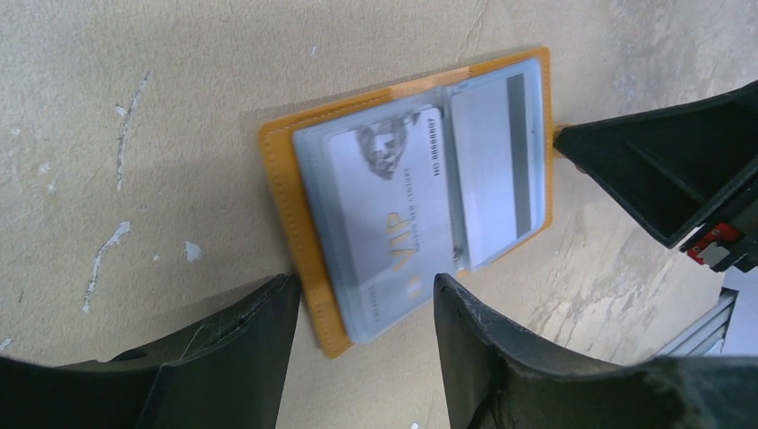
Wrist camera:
**What's the along-axis gap between the gripper tips and the card holder at (x=408, y=167)?**
1.5 inches

**Left or right: where is the card holder at (x=408, y=167) relative to the jaws?**
right

